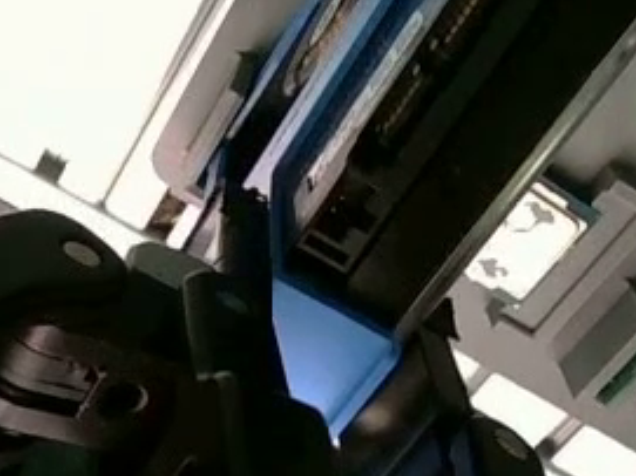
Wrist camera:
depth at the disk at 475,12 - 12.8 centimeters
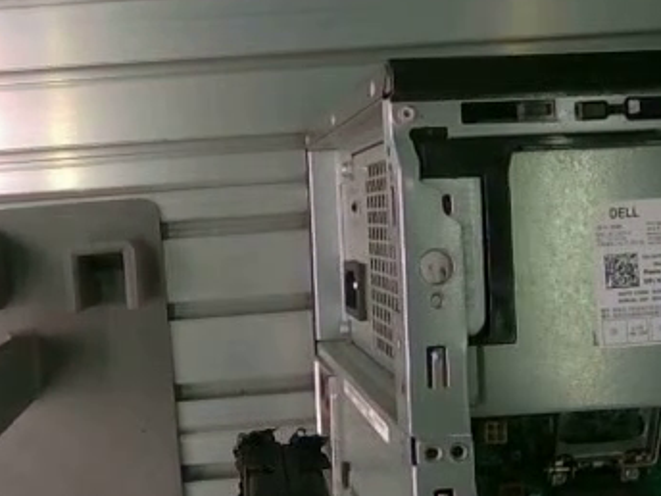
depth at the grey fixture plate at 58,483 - 35.5 centimeters
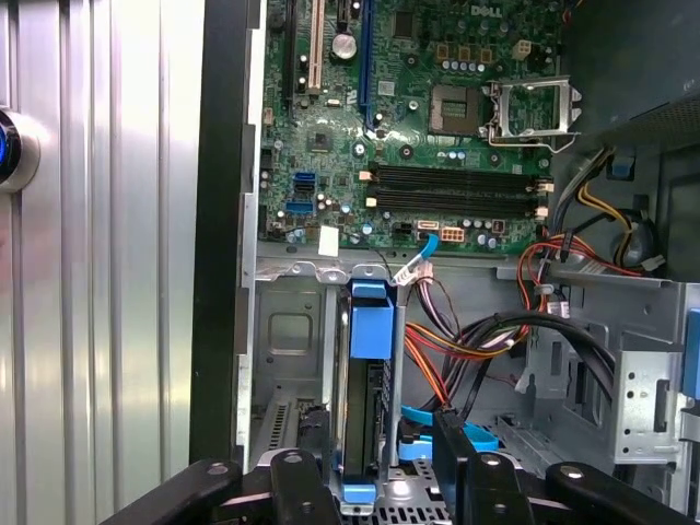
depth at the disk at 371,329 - 22.0 centimeters
